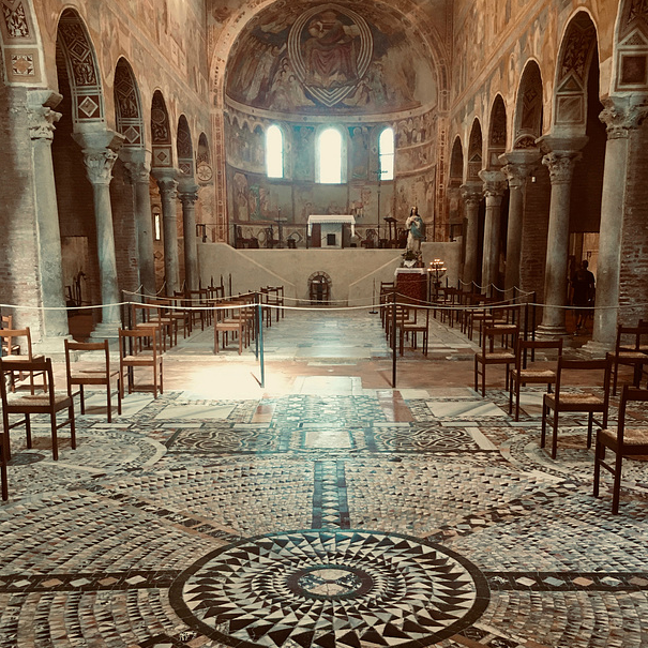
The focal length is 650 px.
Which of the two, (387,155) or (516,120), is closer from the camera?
(516,120)

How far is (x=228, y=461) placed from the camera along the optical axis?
254 inches

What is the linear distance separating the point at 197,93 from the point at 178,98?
3547 mm

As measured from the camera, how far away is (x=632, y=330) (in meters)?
9.36

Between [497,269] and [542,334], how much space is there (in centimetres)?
852

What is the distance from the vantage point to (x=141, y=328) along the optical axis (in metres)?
11.2

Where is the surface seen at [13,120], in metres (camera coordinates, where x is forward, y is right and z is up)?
(11.28, -5.37, 3.52)

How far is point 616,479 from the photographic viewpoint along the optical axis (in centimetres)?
504

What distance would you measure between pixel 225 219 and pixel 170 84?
8364 millimetres

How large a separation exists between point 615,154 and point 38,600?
11.1 m

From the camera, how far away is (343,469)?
616cm

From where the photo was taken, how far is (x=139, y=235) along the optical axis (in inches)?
692

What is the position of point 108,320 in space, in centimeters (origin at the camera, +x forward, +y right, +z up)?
(1455, -483, 7)

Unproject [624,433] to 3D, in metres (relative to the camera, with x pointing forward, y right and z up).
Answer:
(5.20, 2.44, -0.89)

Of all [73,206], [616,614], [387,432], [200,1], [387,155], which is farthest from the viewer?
[387,155]

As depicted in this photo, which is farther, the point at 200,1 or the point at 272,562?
the point at 200,1

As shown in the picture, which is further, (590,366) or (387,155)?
(387,155)

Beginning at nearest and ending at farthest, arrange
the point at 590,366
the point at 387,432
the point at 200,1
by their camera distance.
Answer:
the point at 590,366
the point at 387,432
the point at 200,1

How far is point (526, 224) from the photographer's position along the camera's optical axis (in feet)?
56.5

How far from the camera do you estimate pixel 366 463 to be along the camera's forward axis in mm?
6348

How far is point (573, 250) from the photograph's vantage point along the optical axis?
2336cm

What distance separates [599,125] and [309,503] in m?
16.7

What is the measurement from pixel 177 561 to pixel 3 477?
1.91 meters
